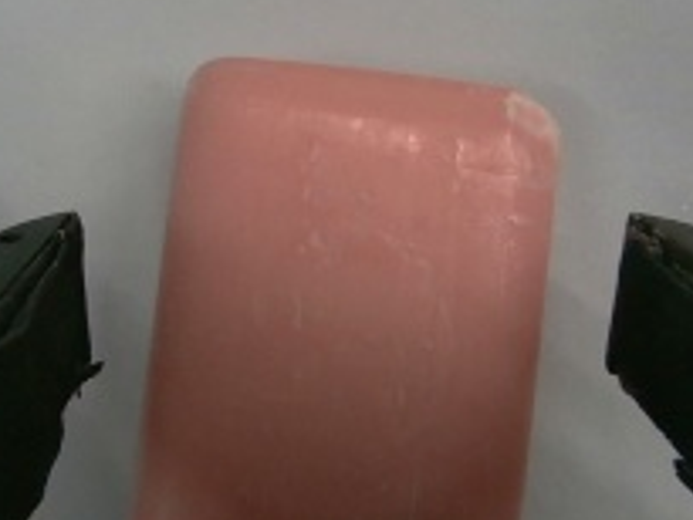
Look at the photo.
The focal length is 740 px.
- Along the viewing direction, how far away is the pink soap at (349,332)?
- 0.093 meters
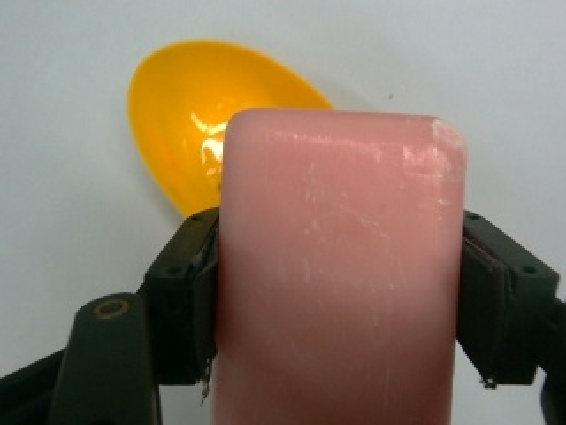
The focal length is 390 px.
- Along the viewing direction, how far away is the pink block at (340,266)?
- 0.064 meters
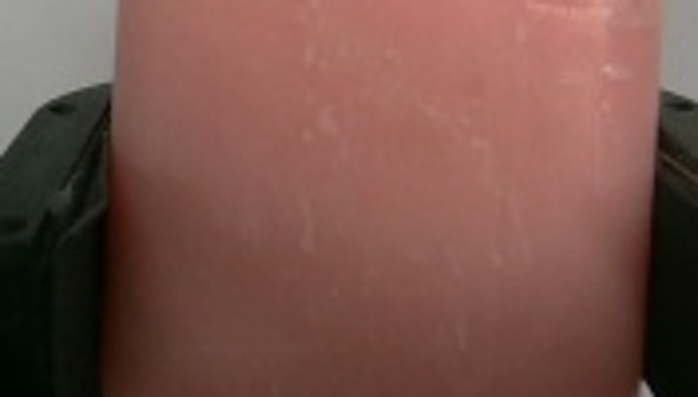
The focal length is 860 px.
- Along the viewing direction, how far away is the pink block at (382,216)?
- 0.065 meters
